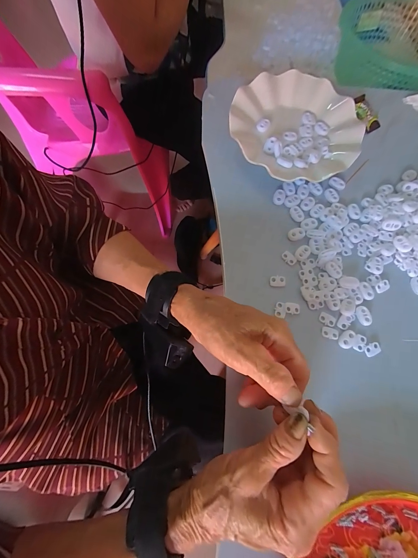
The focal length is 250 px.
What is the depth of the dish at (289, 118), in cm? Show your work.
Edge pixels: (228, 126), (365, 126)
Physical span ≈ 18.7 cm
Apparent span = 365 - 228 = 137 px
Distance = focal length · physical span / apparent span = 250 · 18.7 / 137 = 34.1 cm
